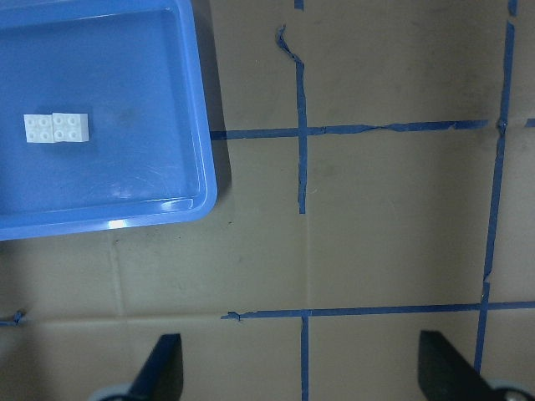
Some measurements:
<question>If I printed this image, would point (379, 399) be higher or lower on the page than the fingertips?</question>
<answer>lower</answer>
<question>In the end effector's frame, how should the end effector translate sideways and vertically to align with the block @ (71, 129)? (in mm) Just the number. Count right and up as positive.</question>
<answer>[-241, 114]</answer>
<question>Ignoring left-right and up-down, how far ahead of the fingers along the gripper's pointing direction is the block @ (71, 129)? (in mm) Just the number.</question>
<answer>296</answer>
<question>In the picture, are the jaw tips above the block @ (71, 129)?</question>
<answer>no</answer>
